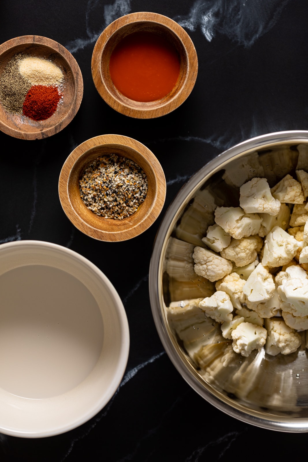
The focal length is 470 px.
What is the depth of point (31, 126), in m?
0.41
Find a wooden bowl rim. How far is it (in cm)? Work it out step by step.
Pixel: (123, 145)
Opposite edges: (73, 150), (150, 226)
Apparent size = sqrt((150 - 73)^2 + (226 - 150)^2) = 108 px
Physical size ≈ 8.9 cm
Distance = focal length * physical size / apparent size = 470 * 8.9 / 108 = 38.7 cm
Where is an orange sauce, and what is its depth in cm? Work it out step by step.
Pixel: (144, 67)
Opposite edges: (111, 55), (177, 78)
Apparent size = sqrt((177 - 111)^2 + (78 - 55)^2) = 70 px
Physical size ≈ 6.0 cm
Distance = focal length * physical size / apparent size = 470 * 6.0 / 70 = 40.3 cm
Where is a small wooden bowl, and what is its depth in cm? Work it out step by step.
Pixel: (96, 221)
Opposite edges: (77, 147), (144, 230)
Apparent size = sqrt((144 - 77)^2 + (230 - 147)^2) = 107 px
Physical size ≈ 9.0 cm
Distance = focal length * physical size / apparent size = 470 * 9.0 / 107 = 39.5 cm
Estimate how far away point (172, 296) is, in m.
0.38
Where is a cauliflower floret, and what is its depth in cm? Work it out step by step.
Pixel: (237, 221)
Opposite edges: (214, 214), (259, 228)
Apparent size = sqrt((259 - 214)^2 + (228 - 214)^2) = 47 px
Physical size ≈ 3.8 cm
Distance = focal length * physical size / apparent size = 470 * 3.8 / 47 = 38.0 cm
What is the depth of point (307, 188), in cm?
38.1
